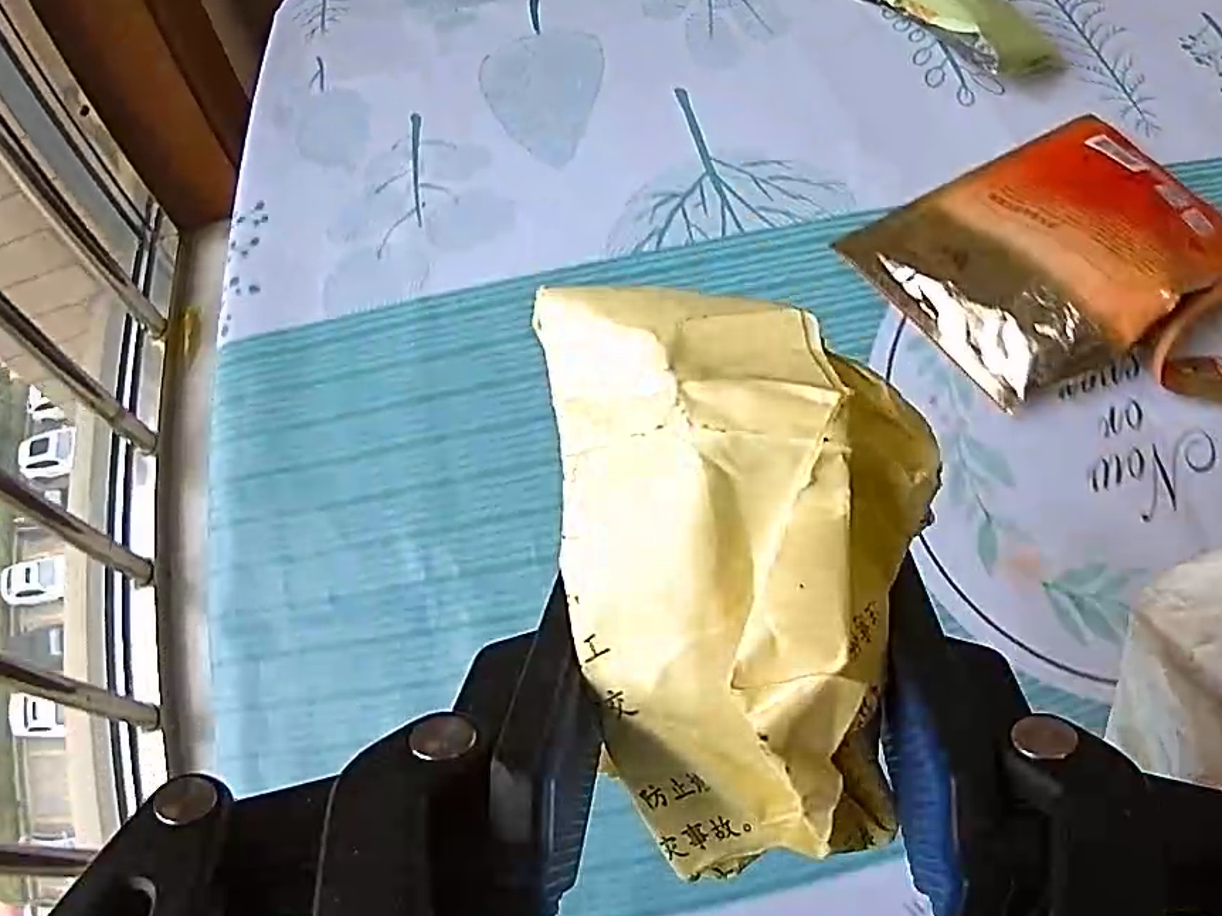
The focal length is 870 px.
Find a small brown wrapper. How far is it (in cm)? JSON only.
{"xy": [1218, 377], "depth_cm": 30.8}
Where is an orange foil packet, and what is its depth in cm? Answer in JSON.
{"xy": [1055, 251], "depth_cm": 30.2}
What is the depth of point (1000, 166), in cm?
35.3
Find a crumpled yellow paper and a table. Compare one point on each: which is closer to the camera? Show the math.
Crumpled yellow paper: pixel (737, 522), depth ≈ 9.1 cm
Table: pixel (414, 243), depth ≈ 32.8 cm
Comparison: 9.1 < 32.8
Closer to the camera: crumpled yellow paper
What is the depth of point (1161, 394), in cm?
30.4
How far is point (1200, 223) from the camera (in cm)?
31.8
